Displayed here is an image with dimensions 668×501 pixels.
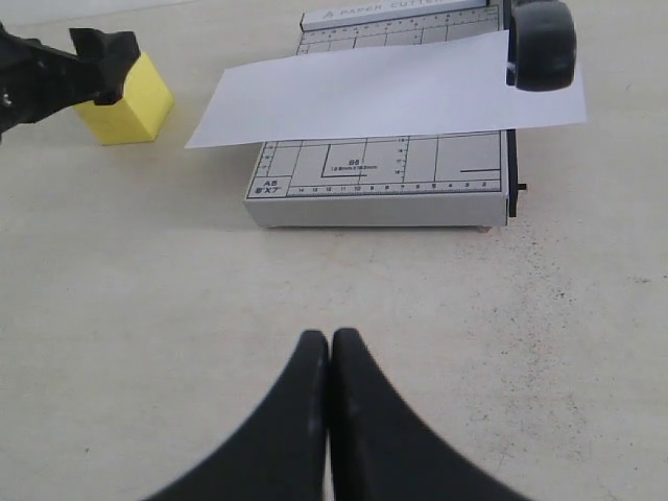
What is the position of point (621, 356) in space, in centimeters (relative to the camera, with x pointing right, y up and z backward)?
(15.3, -6.7, -27.4)

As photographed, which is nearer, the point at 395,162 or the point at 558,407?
the point at 558,407

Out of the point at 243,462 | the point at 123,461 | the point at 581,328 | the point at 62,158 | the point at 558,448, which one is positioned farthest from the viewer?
the point at 62,158

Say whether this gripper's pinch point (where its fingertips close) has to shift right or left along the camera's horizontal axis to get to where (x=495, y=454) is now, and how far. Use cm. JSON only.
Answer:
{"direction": "right", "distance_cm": 8.3}

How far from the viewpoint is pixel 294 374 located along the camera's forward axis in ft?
0.31

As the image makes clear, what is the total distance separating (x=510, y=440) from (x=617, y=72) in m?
0.29

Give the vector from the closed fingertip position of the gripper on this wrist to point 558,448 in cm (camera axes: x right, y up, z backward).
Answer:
(11.2, -7.6, -13.6)

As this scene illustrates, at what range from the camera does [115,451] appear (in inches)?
12.42

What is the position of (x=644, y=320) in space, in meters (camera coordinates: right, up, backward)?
(0.169, -0.050, -0.282)

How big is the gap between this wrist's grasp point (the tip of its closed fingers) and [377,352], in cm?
19.7

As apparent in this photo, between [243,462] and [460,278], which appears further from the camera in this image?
[460,278]

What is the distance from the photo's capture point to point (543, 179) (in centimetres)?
35.5

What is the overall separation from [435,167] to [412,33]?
0.16 meters

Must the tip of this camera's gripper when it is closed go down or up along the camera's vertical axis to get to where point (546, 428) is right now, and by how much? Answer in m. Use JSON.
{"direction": "down", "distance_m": 0.069}

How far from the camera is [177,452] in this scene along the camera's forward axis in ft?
1.00

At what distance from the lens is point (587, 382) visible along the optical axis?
0.27 m

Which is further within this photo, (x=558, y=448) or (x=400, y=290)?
(x=400, y=290)

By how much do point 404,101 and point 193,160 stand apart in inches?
7.92

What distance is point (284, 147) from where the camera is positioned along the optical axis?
15.25 inches

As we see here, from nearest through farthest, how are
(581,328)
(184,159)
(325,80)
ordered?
(581,328)
(325,80)
(184,159)

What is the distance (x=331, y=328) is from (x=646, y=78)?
11.72 inches

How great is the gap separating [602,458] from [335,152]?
0.790 ft

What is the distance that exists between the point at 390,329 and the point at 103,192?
306 mm

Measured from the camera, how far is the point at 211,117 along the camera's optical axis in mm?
438

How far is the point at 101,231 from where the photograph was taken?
441 millimetres

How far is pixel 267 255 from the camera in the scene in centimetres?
37.8

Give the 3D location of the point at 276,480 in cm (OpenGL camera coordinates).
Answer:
(-0.7, -3.0, -6.2)
